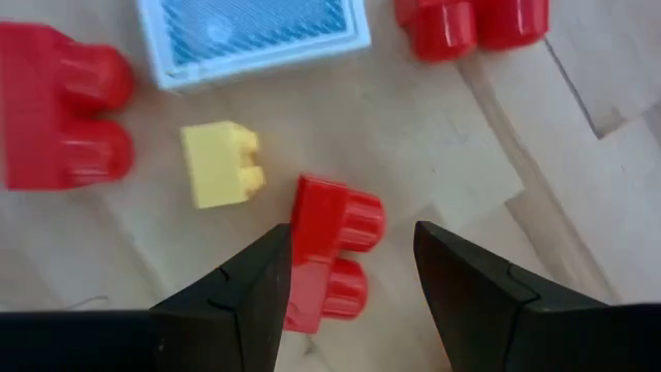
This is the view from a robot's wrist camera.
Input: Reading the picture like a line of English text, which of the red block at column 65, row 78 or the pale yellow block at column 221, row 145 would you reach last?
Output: The pale yellow block
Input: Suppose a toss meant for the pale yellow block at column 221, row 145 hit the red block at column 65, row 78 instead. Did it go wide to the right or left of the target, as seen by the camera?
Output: Left
